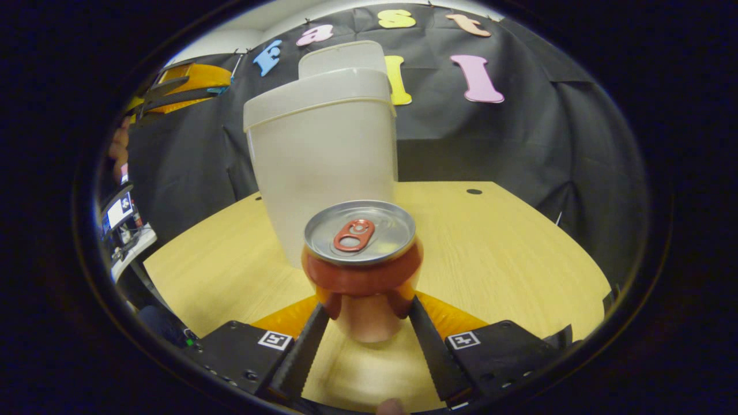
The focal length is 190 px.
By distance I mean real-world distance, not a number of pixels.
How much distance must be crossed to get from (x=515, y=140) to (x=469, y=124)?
208 millimetres

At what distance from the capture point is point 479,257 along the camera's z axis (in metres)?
0.247

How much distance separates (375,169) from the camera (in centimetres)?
19.3

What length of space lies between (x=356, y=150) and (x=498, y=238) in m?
0.301

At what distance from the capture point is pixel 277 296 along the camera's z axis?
0.212m

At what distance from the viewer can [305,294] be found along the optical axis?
8.63 inches

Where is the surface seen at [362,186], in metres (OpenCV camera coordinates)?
(-0.010, -0.034, 0.199)

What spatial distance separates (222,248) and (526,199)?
107.9cm

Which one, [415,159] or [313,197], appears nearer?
[313,197]

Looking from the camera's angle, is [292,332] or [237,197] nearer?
[292,332]

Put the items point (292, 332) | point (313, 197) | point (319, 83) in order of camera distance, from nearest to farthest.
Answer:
point (292, 332) → point (319, 83) → point (313, 197)

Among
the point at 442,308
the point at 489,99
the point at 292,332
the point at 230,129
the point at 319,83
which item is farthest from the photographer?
the point at 230,129

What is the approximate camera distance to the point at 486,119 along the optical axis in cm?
49.3

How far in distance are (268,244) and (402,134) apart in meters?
0.606

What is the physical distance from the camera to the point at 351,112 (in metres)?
0.159

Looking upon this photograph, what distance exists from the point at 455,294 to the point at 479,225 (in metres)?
0.210

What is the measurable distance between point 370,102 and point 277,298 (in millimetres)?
305

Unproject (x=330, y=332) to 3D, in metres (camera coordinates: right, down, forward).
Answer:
(-0.046, 0.150, 0.159)

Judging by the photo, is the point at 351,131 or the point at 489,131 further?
the point at 489,131

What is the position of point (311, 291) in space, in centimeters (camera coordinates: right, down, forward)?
(-8.4, 12.4, 22.4)

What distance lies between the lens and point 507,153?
0.528 metres

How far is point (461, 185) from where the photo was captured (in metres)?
0.590

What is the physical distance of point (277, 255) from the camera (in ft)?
1.029
